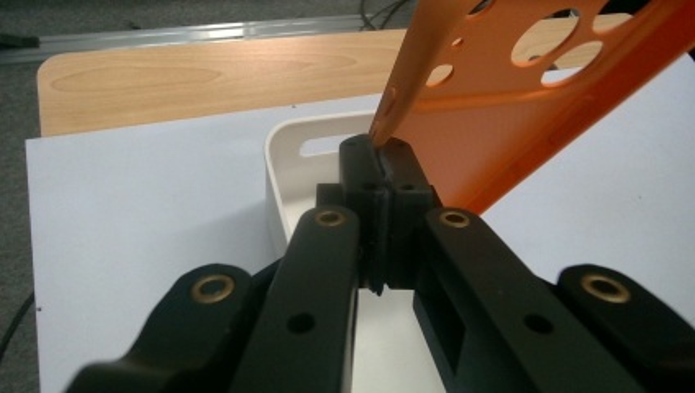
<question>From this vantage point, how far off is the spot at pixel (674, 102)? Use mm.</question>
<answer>About 469 mm.</answer>
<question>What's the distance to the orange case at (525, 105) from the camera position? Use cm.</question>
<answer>Around 13.6 cm.</answer>
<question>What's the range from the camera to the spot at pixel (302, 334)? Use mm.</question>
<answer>It's about 51 mm away.</answer>
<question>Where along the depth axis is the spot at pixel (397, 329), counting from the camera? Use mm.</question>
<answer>The depth is 266 mm.</answer>
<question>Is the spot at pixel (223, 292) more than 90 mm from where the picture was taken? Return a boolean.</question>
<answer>False</answer>
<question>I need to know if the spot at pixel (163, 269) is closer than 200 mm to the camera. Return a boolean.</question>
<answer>False</answer>
